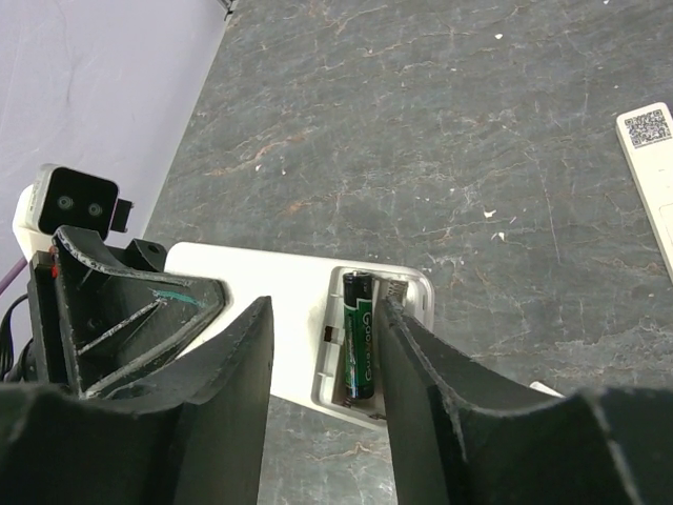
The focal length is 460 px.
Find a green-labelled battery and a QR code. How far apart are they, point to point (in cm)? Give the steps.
Green-labelled battery: at (357, 279), depth ≈ 15.0 cm
QR code: at (647, 125), depth ≈ 35.7 cm
Difference in the image plane ≈ 26.6 cm
Depth difference = 35.7 - 15.0 = 20.7 cm
Straight-line distance = √(difference in the image plane² + depth difference²) = √(26.6² + 20.7²) = 33.7 cm
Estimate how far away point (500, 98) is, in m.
0.456
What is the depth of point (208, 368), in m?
0.087
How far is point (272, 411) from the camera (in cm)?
47.7
